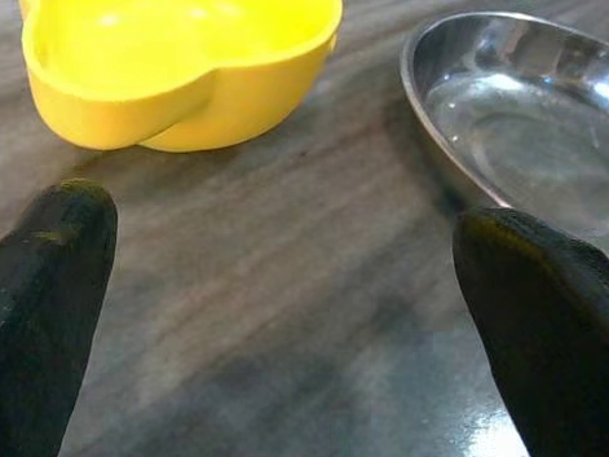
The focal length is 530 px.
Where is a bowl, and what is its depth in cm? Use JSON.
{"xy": [172, 18], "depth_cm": 21.6}
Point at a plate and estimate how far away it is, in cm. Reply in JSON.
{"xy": [544, 136], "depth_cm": 23.2}
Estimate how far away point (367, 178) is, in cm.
20.0
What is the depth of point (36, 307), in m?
0.064
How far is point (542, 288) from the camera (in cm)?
7.4
